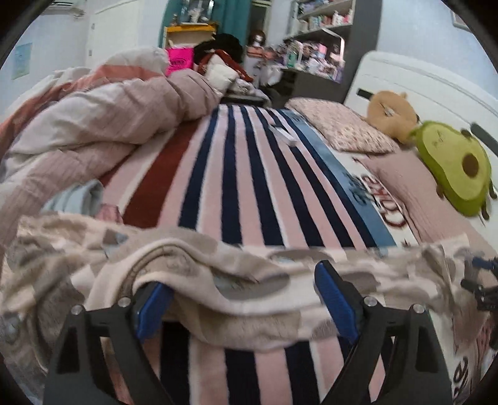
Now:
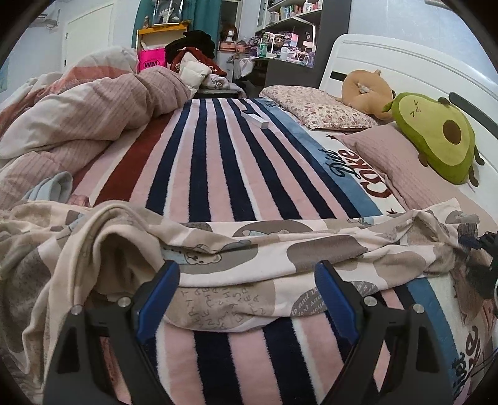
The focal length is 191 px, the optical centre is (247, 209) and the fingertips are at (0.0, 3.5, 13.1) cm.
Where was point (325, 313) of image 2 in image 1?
[337, 338]
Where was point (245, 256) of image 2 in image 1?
[278, 285]
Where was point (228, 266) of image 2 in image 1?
[263, 295]
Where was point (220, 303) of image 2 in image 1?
[253, 327]
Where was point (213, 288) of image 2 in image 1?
[250, 315]
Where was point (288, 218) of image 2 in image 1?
[312, 245]
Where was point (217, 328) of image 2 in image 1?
[246, 347]
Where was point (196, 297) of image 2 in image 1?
[234, 321]
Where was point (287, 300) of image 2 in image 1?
[309, 326]
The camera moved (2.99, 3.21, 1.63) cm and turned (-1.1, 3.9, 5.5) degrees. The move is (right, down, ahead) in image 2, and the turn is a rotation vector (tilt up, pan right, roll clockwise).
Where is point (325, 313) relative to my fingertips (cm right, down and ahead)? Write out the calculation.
Same point in image 1: (337, 338)
Lens distortion: too large to triangulate
Depth by eye ≈ 17.7 cm
Right of the camera ≈ 8.8 cm
Down from the camera ≈ 11.6 cm
Offset = (right, down, depth) - fingertips = (8.8, 11.6, 17.7) - (0.0, 3.5, 13.1) = (8.8, 8.1, 4.6) cm
Between the fingers? no
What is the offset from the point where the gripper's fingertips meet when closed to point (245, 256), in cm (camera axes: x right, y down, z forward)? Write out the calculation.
Same point in image 1: (278, 285)
Lens distortion: too large to triangulate
Depth by eye ≈ 18.7 cm
Right of the camera = (x - centre x) · depth / focal length = (245 - 247) · 18.7 / 191 = -0.2 cm
Down from the camera = (y - centre y) · depth / focal length = (256 - 209) · 18.7 / 191 = 4.6 cm
Offset = (right, down, depth) - fingertips = (-0.2, 4.6, 18.7) - (0.0, 3.5, 13.1) = (-0.2, 1.1, 5.6) cm
Between the fingers? no
